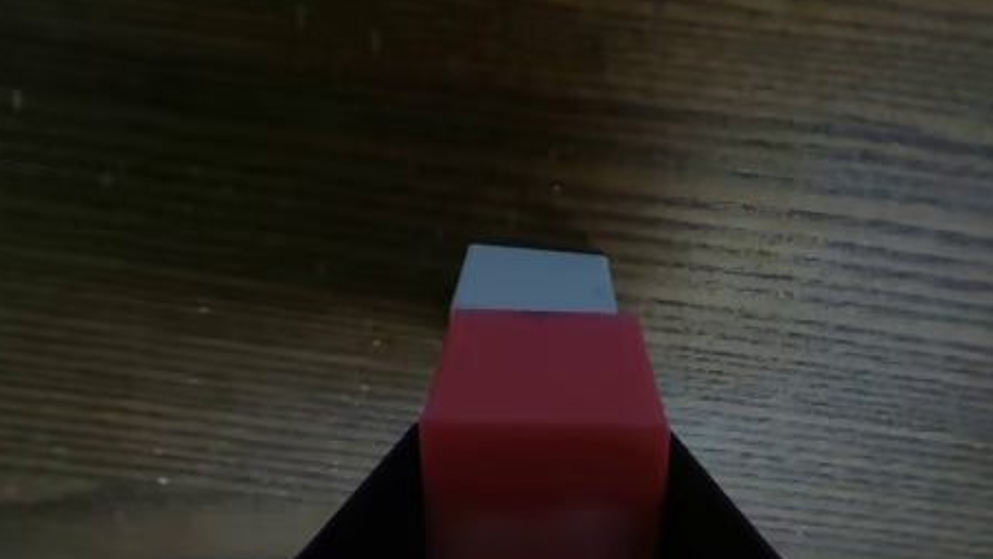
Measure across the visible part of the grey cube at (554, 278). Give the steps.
Actual span ≈ 2.6 cm
Opposite edges: (459, 278), (610, 278)
Span in the image = 610 - 459 = 151 px
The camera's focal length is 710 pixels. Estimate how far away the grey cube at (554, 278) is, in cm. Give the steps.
Depth = focal length * actual span / span in the image = 710 * 2.6 / 151 = 12.2 cm
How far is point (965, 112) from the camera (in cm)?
12.4
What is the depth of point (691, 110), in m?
0.124
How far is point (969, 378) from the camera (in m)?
0.138
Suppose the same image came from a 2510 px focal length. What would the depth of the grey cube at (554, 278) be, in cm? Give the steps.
Depth = focal length * actual span / span in the image = 2510 * 2.6 / 151 = 43.2 cm
